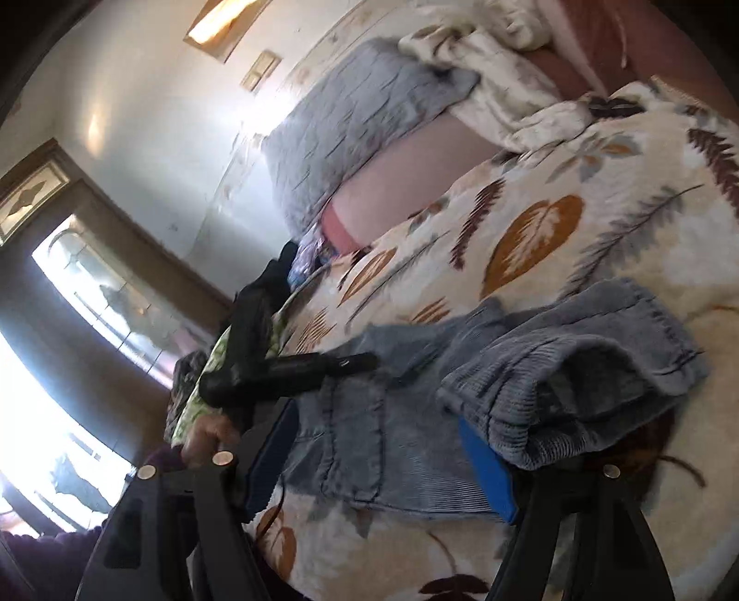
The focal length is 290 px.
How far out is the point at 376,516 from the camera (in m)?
0.21

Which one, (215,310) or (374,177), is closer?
(374,177)

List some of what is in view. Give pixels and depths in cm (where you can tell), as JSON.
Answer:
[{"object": "crumpled white cloth", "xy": [508, 93]}, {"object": "grey pillow", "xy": [360, 120], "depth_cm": 51.6}, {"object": "pants", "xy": [462, 393]}, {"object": "window", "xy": [31, 401]}]

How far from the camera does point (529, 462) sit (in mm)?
70

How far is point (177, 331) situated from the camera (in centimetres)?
114.8

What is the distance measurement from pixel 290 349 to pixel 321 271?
23.5 centimetres

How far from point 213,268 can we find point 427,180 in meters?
1.29

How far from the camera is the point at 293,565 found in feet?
0.76

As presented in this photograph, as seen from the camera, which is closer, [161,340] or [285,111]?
[285,111]

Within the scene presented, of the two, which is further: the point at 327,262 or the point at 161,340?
the point at 161,340

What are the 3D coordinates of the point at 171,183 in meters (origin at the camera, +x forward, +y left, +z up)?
(0.997, 0.996, 0.702)

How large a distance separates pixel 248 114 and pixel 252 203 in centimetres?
39.4

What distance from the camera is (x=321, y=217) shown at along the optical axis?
774mm

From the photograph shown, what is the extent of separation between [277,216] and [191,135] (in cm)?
57.6

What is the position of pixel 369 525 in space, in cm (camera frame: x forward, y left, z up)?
(20.7, 0.4, -17.6)

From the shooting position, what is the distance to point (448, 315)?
0.33 m

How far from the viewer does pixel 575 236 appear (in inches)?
9.07

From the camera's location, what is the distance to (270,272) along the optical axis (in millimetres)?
1007
